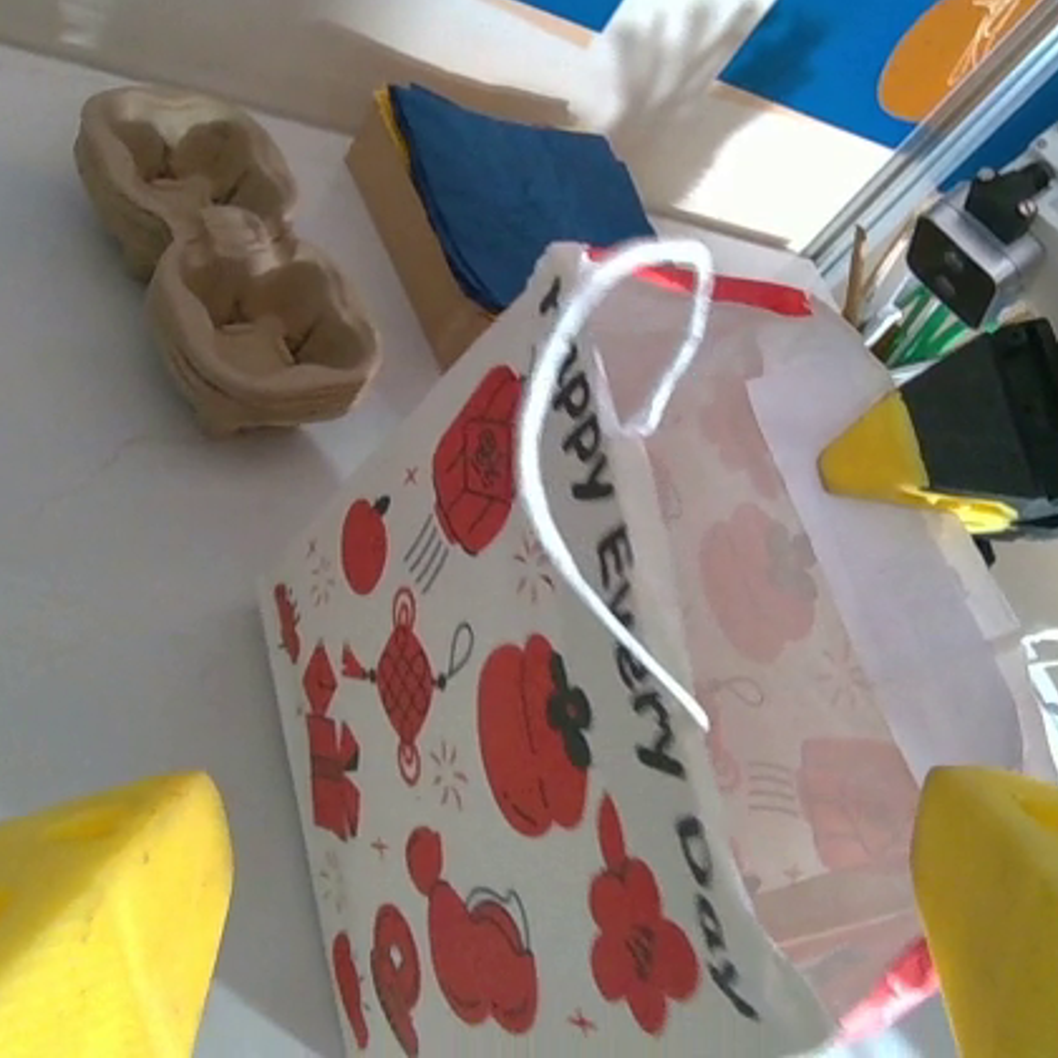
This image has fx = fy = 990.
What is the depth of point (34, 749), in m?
0.39
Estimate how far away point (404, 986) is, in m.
0.33
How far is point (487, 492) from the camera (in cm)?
28.7
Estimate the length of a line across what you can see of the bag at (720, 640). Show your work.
Physical size: about 27.4 cm
Opposite edges: (286, 723), (994, 589)
Apparent size = sqrt((994 - 286)^2 + (723 - 589)^2) = 721 px
